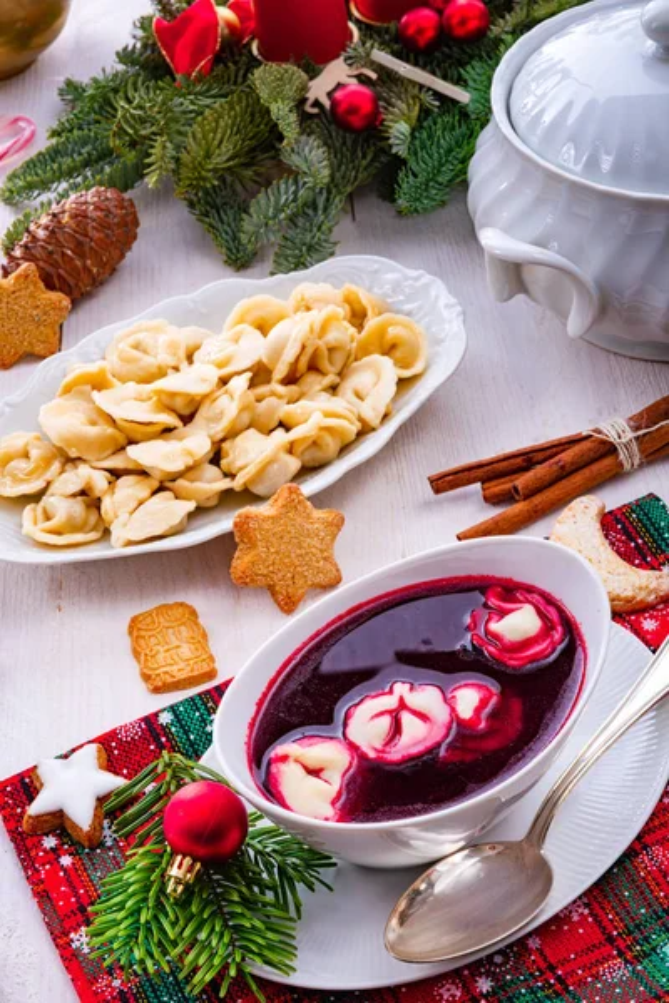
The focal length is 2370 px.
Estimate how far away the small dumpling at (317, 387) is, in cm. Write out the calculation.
Edges: (295, 386), (338, 379)
True size ≈ 2.3 cm
Size in the image = √((338 − 295)² + (386 − 379)²) = 44 px
Distance = focal length × true size ÷ size in the image = 2370 × 2.3 ÷ 44 = 123.9 cm
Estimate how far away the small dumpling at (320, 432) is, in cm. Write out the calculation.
Edges: (290, 449), (360, 425)
True size ≈ 3.8 cm
Size in the image = √((360 − 290)² + (449 − 425)²) = 74 px
Distance = focal length × true size ÷ size in the image = 2370 × 3.8 ÷ 74 = 121.7 cm
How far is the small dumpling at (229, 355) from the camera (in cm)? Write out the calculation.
Edges: (194, 362), (262, 337)
True size ≈ 3.9 cm
Size in the image = √((262 − 194)² + (362 − 337)²) = 72 px
Distance = focal length × true size ÷ size in the image = 2370 × 3.9 ÷ 72 = 128.4 cm
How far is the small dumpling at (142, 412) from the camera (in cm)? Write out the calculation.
Edges: (92, 393), (182, 425)
True size ≈ 4.9 cm
Size in the image = √((182 − 92)² + (425 − 393)²) = 96 px
Distance = focal length × true size ÷ size in the image = 2370 × 4.9 ÷ 96 = 121.0 cm
